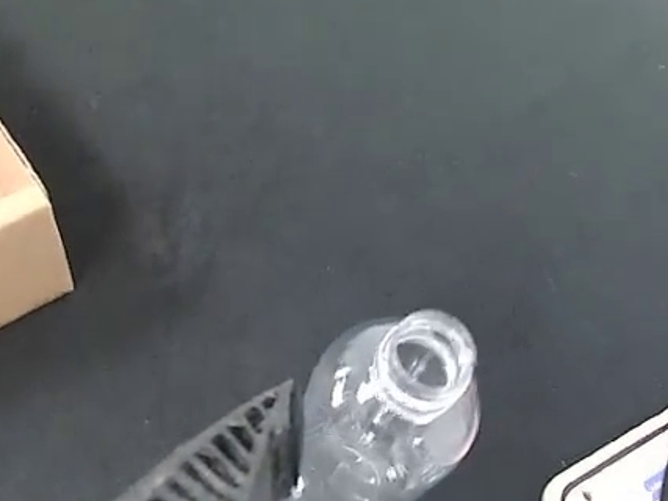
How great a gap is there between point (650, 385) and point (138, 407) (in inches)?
7.67

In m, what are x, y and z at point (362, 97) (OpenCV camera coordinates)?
(0.013, -0.068, 0.321)

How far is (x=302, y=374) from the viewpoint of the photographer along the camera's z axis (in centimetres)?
25.7

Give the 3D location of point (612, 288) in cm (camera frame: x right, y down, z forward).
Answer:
(11.8, 1.6, 29.5)

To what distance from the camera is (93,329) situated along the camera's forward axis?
0.833ft

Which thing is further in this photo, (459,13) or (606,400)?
(459,13)

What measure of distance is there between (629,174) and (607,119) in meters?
0.031

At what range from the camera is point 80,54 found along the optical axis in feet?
1.013

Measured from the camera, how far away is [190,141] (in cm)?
29.6

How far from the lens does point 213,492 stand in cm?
10.0

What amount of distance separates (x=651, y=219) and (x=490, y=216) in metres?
0.077

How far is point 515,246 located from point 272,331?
11.0 cm

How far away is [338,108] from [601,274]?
5.29 inches

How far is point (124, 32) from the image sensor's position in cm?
31.8

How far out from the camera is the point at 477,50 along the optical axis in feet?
1.139

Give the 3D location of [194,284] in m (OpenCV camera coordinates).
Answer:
(-0.052, 0.013, 0.267)

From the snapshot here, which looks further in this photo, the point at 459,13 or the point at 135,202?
the point at 459,13

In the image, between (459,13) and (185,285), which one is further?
(459,13)

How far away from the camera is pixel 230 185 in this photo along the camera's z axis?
0.289 metres

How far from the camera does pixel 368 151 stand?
0.308 metres

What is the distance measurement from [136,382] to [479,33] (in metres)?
0.232
